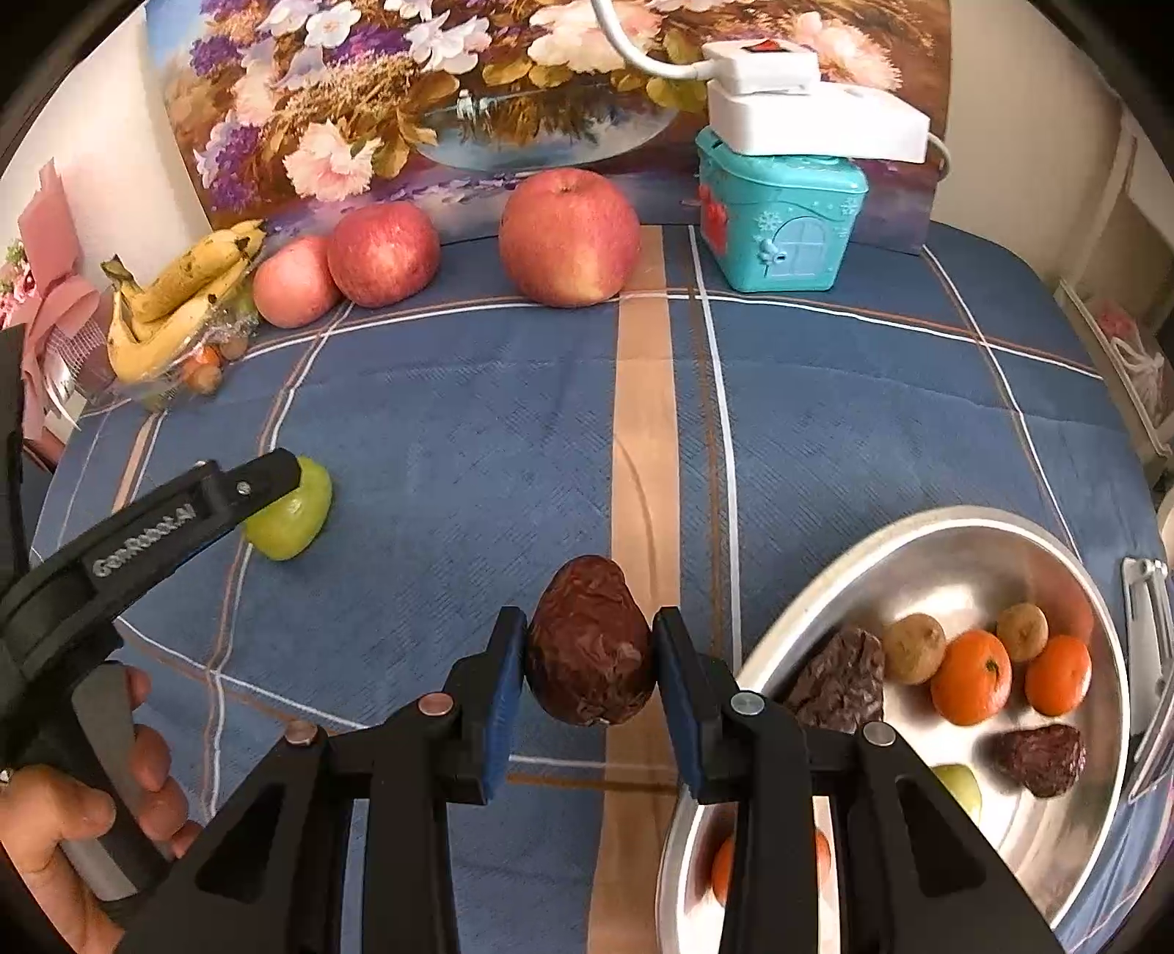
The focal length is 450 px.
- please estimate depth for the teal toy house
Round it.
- The depth is 17 cm.
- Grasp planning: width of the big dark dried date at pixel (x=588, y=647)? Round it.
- Somewhere near 3 cm.
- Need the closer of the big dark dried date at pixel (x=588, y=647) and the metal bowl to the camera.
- The big dark dried date, I think.
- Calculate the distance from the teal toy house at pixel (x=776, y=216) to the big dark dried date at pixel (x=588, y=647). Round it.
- Close to 21 cm.
